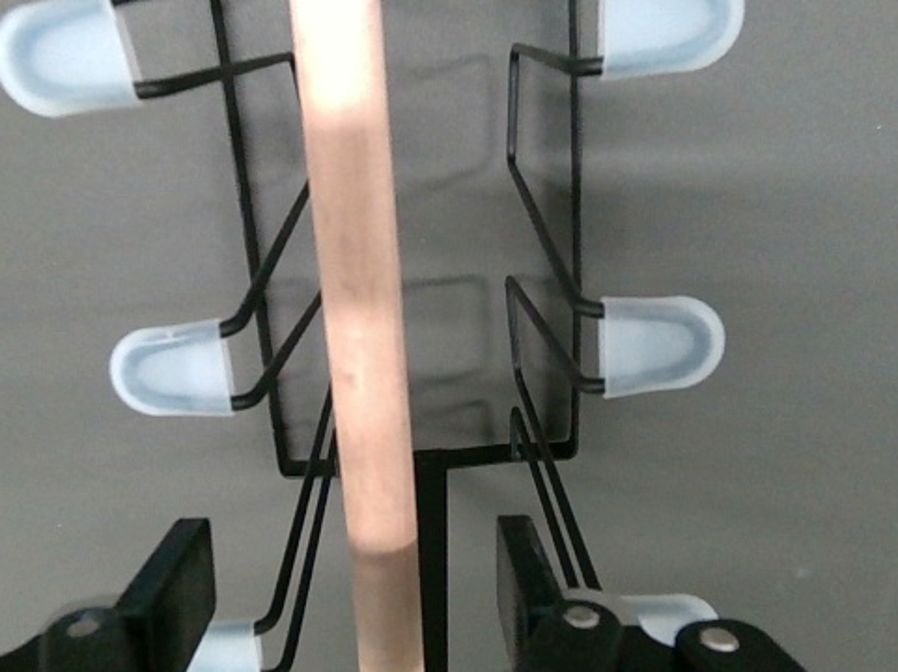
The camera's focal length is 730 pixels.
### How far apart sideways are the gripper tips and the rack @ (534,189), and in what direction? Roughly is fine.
6 centimetres to the right or so.

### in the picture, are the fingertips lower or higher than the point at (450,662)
The fingertips are higher in the picture.

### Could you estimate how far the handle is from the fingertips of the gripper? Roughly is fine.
It's 8 centimetres.

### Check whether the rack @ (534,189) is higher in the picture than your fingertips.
Yes.

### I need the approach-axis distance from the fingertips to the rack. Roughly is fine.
Something like 14 centimetres.

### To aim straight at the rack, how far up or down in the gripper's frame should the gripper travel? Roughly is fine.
It's 10 centimetres up.

